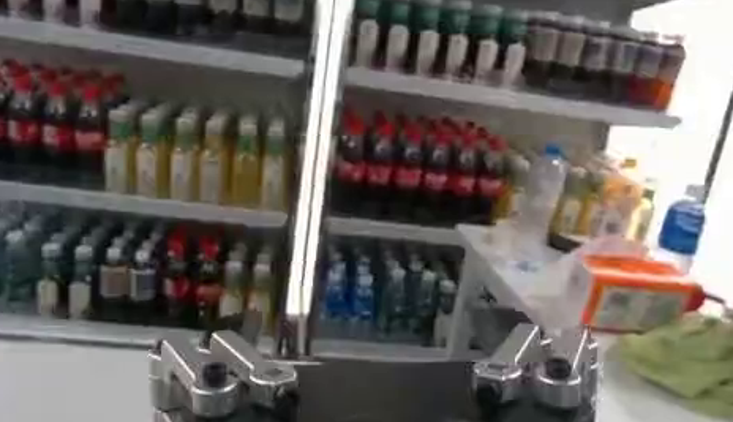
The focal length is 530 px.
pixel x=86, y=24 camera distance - 44.8 in
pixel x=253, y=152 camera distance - 48.7 in
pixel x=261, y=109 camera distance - 60.4 in
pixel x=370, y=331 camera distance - 53.8 in
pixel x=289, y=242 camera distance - 47.7 in
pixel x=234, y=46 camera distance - 47.2 in
